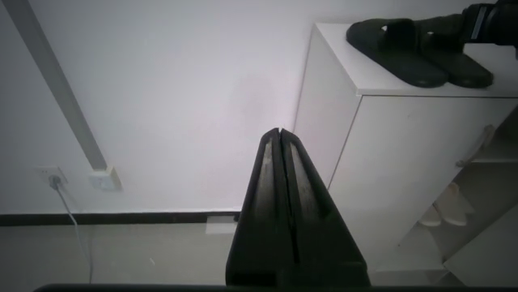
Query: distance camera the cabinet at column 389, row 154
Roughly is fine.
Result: 399 millimetres.
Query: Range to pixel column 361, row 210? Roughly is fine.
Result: 509 millimetres.
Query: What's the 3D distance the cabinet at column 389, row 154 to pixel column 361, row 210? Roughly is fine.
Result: 155 millimetres.
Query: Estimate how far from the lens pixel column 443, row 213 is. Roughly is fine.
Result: 670 millimetres.
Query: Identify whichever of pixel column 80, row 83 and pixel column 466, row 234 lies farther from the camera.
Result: Pixel column 466, row 234.
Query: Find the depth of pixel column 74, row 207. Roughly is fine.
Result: 901 millimetres.
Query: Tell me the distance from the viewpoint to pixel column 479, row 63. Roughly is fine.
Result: 400 millimetres.
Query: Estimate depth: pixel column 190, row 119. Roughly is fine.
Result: 669 millimetres.
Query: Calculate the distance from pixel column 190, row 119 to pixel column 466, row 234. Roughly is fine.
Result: 806 millimetres.
